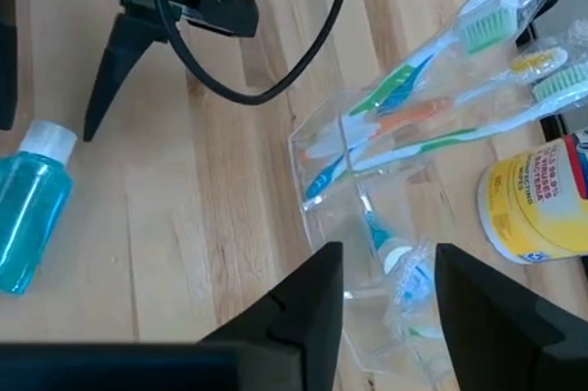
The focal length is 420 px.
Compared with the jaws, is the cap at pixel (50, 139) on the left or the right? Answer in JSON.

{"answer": "left"}

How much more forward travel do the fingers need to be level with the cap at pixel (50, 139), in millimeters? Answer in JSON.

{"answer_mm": 123}

